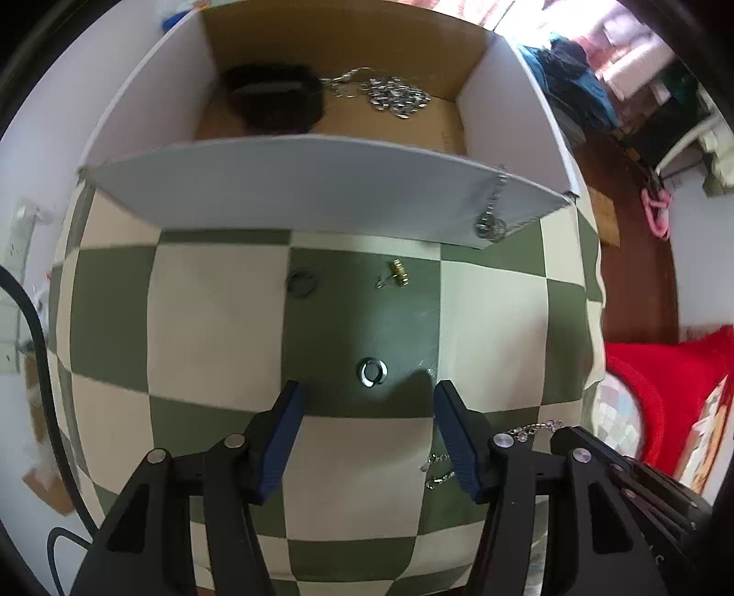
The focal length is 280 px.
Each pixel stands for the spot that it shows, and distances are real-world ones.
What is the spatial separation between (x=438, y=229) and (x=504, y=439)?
0.090 meters

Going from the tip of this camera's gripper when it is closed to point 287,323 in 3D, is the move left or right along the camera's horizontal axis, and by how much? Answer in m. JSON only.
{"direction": "left", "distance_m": 0.037}

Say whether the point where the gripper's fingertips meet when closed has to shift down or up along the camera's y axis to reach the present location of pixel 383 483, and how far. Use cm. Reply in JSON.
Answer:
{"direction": "down", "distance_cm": 5.5}

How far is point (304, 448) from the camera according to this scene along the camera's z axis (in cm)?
12.3

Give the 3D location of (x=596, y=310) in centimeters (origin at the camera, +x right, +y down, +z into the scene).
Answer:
(21.3, -0.2, 20.0)

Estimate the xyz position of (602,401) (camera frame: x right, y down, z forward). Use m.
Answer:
(0.282, 0.108, 0.239)

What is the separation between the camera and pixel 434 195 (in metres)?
0.086

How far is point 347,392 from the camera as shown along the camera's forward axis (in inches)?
5.04

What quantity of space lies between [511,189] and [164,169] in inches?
4.24

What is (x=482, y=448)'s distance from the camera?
74 mm

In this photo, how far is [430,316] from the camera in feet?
0.451

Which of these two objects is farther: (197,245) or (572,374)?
(572,374)

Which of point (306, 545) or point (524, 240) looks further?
point (524, 240)

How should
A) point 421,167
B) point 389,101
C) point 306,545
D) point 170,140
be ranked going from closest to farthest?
point 421,167 → point 170,140 → point 306,545 → point 389,101

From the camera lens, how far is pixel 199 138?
12.1 centimetres

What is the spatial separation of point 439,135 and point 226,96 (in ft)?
0.464

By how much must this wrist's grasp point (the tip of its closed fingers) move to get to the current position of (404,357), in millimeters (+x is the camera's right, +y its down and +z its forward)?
(17, -13, 3)

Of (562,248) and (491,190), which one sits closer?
(491,190)

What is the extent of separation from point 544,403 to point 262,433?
16.2cm

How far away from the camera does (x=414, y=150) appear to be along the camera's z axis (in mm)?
62

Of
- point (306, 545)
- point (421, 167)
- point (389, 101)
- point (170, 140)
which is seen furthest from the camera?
point (389, 101)

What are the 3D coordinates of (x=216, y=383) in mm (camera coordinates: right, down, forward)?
(-73, 34, 118)

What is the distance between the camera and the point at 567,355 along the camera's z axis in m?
0.154

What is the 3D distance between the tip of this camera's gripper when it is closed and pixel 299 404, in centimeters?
3.5

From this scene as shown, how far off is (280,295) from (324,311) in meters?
0.022

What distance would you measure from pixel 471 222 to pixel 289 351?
0.320 feet

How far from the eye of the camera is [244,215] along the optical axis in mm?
107
